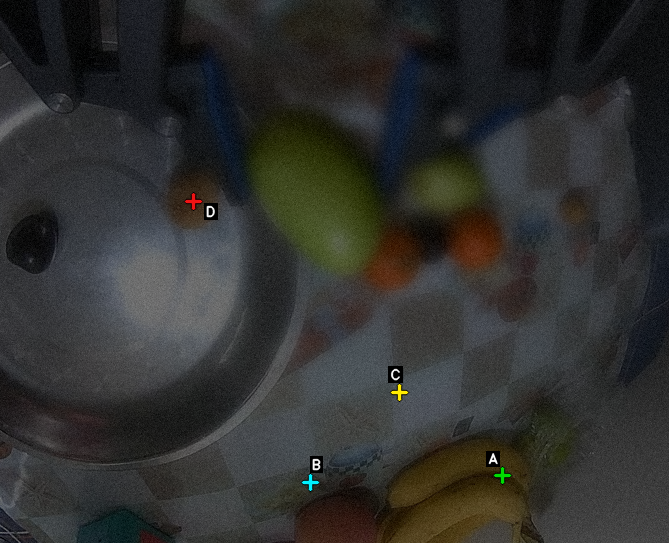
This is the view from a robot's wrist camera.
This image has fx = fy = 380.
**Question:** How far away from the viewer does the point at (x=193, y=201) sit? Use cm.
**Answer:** 16.5 cm

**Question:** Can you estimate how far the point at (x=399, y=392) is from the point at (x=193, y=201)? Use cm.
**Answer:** 20.6 cm

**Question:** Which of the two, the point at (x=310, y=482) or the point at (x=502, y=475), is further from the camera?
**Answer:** the point at (x=502, y=475)

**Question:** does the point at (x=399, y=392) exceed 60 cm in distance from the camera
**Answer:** nope

